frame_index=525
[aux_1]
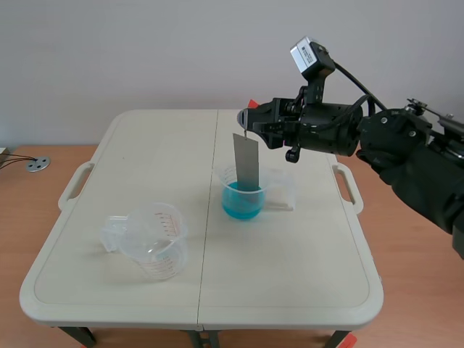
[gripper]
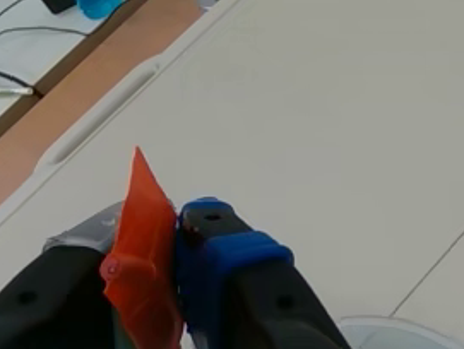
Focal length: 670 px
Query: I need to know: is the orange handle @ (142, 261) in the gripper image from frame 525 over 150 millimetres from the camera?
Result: no
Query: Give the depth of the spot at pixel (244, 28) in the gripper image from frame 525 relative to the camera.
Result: 474 millimetres
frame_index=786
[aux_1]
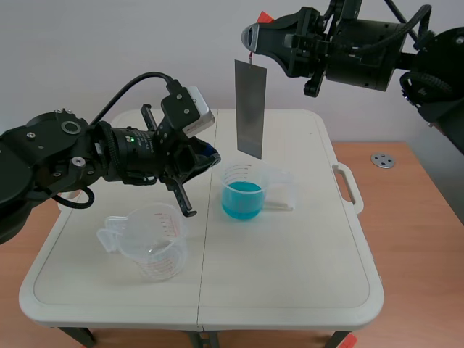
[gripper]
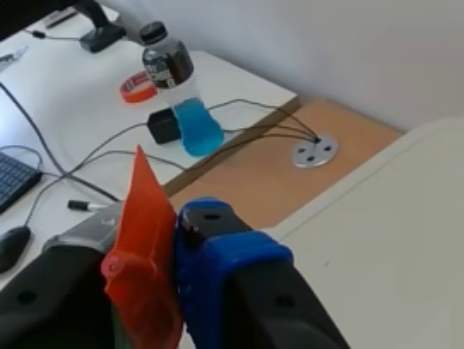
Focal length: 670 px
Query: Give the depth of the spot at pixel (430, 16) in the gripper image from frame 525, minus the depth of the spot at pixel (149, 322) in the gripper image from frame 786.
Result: 306 millimetres
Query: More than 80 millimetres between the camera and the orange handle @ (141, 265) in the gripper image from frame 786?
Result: yes
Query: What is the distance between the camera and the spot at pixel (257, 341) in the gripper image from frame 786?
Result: 86 millimetres
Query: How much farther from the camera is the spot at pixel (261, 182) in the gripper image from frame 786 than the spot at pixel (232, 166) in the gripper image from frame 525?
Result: 592 millimetres
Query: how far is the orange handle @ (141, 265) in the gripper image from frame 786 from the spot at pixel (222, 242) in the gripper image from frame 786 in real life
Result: 14 millimetres
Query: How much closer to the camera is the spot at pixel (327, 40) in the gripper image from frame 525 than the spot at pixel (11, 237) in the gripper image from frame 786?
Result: 629 millimetres
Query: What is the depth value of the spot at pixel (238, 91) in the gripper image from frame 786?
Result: 1214 millimetres
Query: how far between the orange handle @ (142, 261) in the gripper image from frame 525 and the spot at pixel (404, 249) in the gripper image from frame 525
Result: 243 millimetres
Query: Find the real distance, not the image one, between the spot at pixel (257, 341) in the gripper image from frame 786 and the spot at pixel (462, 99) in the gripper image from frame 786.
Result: 799 millimetres
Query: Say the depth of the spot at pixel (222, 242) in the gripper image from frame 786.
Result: 108 millimetres
